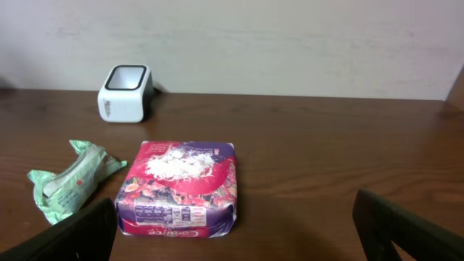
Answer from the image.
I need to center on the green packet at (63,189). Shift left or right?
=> left
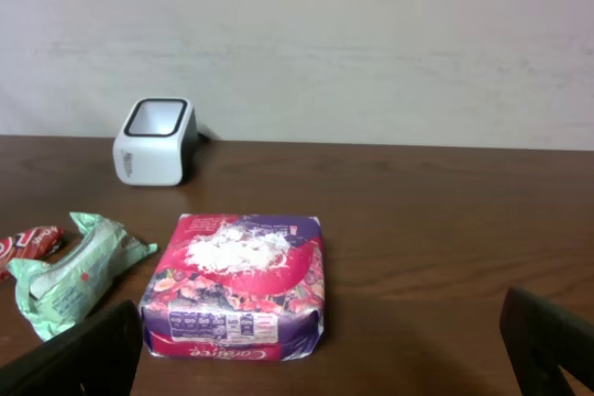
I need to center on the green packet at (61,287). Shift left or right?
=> left
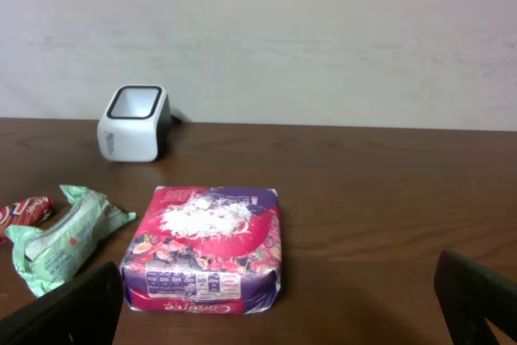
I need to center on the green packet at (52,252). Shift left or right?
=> left
